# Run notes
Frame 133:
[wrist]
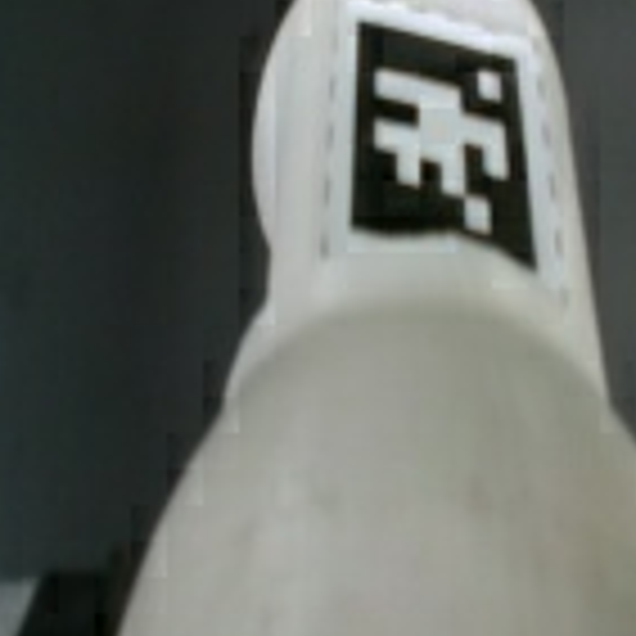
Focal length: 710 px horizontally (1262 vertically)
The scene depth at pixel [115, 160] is 20 centimeters.
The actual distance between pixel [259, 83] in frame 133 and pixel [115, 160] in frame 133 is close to 4 centimeters.
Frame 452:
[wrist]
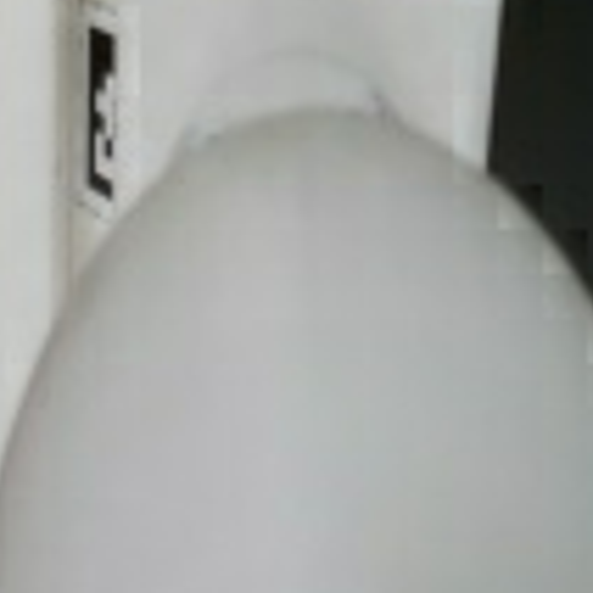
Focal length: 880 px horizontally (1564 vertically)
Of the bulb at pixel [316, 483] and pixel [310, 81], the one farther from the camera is pixel [310, 81].
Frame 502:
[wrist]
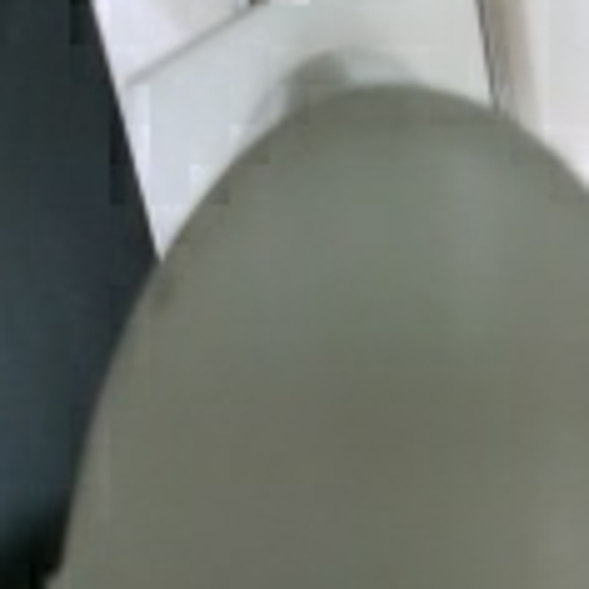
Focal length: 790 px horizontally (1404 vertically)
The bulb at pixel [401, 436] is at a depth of 7 centimeters.
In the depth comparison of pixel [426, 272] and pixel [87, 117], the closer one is pixel [426, 272].
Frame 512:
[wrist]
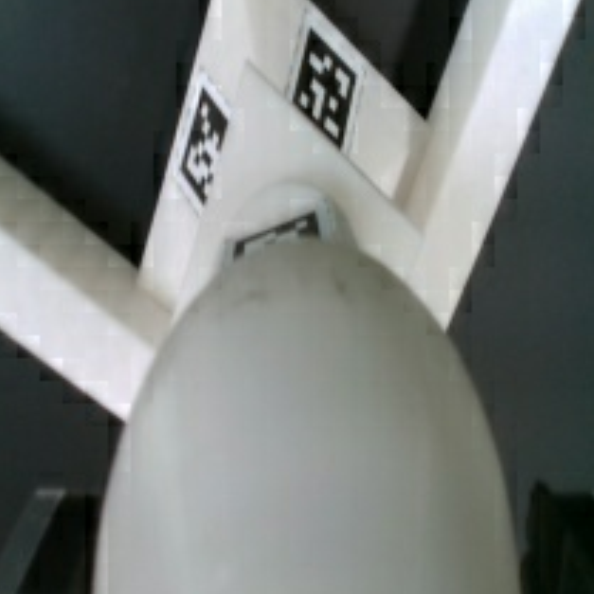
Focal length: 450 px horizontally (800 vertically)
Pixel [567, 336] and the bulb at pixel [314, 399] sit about 20 centimeters from each other.
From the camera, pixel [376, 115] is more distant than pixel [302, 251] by 11 centimeters.
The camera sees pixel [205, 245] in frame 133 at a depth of 20 centimeters.
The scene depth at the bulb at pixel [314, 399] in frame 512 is 5 centimeters.
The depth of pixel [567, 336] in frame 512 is 21 centimeters.
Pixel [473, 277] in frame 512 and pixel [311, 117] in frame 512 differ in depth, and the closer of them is pixel [311, 117] in frame 512.
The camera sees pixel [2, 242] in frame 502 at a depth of 19 centimeters.
